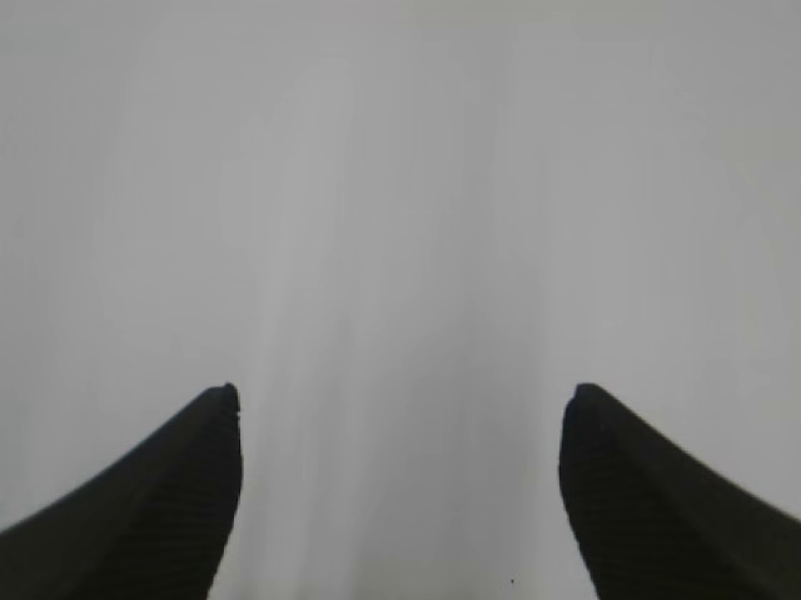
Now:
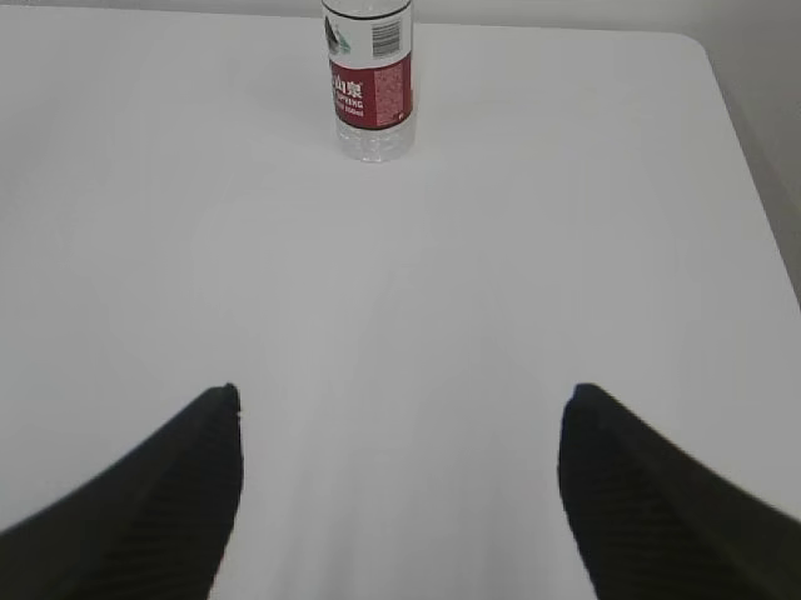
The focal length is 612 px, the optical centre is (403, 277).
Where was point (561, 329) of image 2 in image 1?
[596, 180]
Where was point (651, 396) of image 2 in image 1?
[692, 265]
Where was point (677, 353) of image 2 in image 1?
[730, 212]
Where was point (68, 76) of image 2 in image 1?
out of view
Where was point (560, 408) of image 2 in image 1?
[585, 277]
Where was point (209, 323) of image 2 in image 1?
[173, 162]
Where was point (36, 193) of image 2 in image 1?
out of view
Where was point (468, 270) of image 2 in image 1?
[489, 99]
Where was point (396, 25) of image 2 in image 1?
out of view
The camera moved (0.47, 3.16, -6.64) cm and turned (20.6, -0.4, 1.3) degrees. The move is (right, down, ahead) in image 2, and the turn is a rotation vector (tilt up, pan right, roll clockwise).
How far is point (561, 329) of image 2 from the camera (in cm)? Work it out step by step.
In image 1: (596, 180)
Lens distortion: small
Corrected for the turn = (596, 180) rotated by (-20.6, 0.4, -1.3) degrees = (602, 398)
Shift in y = 398 - 329 = 69 px
Pixels from centre = 398 - 277 = 121 px
Depth = (focal length × move down - pixels from centre × move ahead) / shift = (612 × 3.16 - 121 × (-6.64)) / 69 = (1933.92 - (-803.44)) / 69 = 2737.36 / 69 = 39.7 cm
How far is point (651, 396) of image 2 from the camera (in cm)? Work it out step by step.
In image 1: (692, 265)
Lens distortion: small
Corrected for the turn = (692, 265) rotated by (-20.6, 0.4, -1.3) degrees = (717, 486)
Shift in y = 486 - 396 = 90 px
Pixels from centre = 486 - 277 = 209 px
Depth = (focal length × move down - pixels from centre × move ahead) / shift = (612 × 3.16 - 209 × (-6.64)) / 90 = (1933.92 - (-1387.76)) / 90 = 3321.68 / 90 = 36.9 cm
